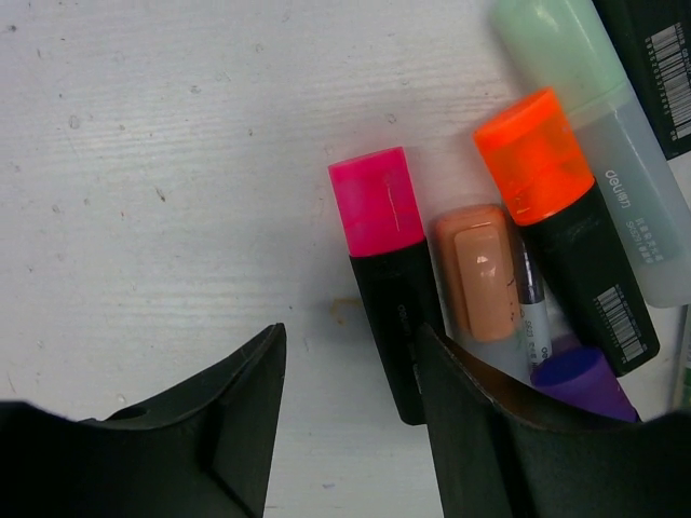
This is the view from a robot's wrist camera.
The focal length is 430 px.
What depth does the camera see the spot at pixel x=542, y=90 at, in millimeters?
125
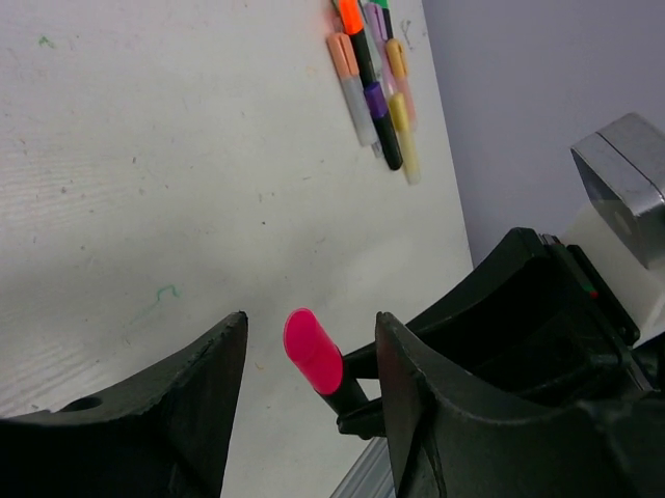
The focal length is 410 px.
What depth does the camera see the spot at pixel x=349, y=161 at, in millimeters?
428
